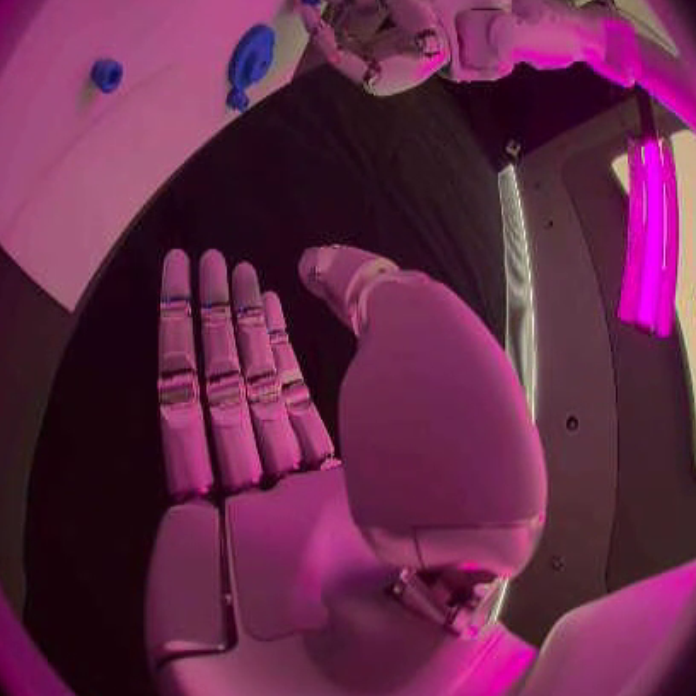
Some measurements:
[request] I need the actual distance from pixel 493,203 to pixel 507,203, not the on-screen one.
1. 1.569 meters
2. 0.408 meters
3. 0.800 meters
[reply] 2
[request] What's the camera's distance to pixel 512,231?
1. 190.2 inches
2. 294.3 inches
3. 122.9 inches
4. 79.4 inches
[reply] 4
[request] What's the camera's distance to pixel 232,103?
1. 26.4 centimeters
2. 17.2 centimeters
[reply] 2
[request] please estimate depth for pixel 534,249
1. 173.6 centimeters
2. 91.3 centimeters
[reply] 1
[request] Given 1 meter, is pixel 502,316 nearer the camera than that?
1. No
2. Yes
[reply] 1
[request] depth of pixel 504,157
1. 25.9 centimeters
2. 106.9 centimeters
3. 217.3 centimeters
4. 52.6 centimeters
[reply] 3
